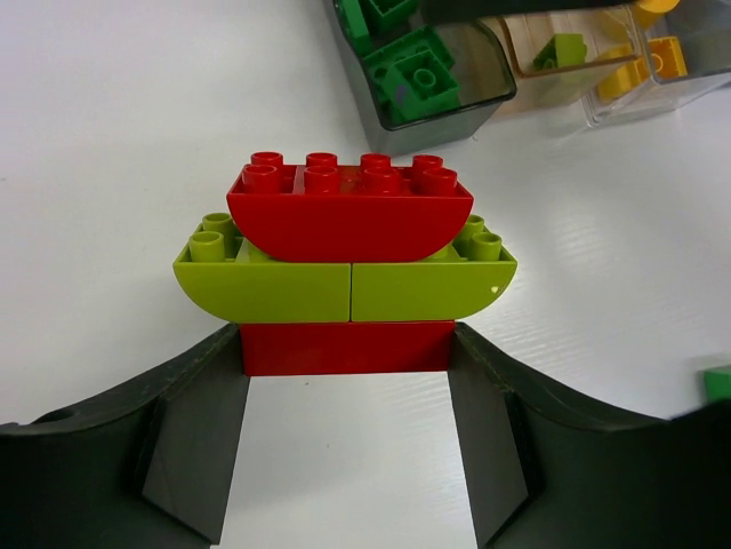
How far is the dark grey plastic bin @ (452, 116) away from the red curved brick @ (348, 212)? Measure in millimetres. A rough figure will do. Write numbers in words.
One hundred sixty-three millimetres

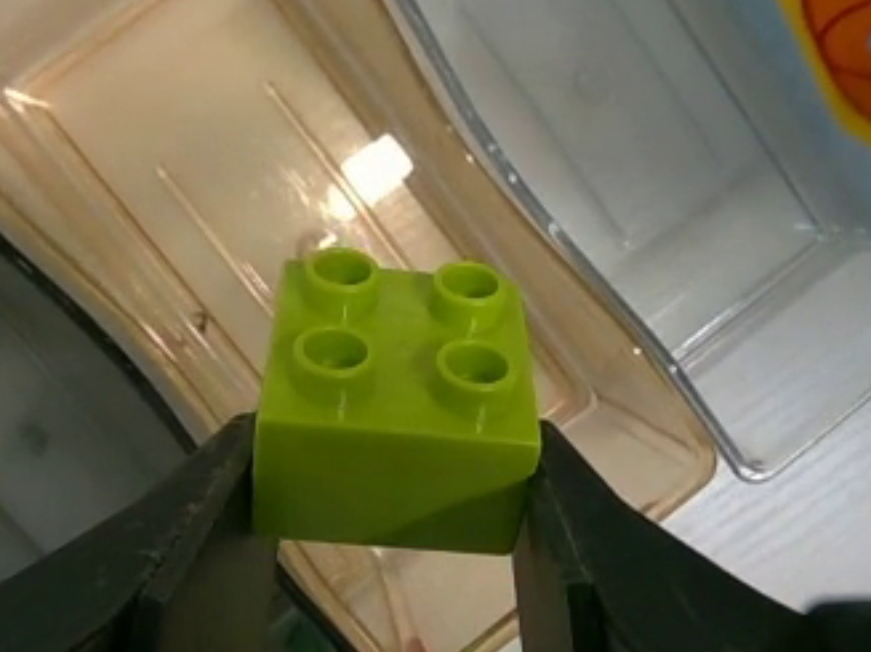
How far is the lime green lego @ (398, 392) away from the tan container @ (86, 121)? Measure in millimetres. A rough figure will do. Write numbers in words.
One hundred fifty-eight millimetres

